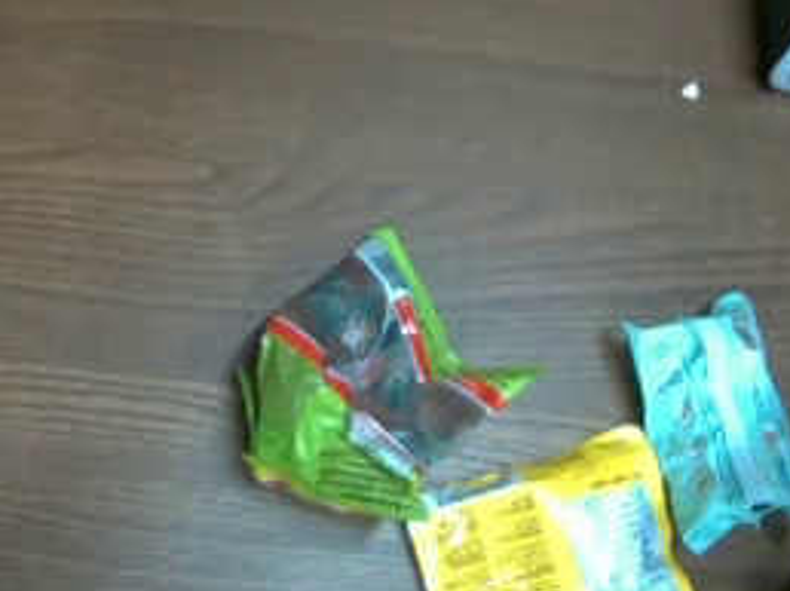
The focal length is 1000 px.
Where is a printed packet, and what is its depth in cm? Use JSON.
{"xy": [365, 399], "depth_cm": 47.3}
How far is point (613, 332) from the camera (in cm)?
54.6
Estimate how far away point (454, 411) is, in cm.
48.0
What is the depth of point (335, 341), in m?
0.49
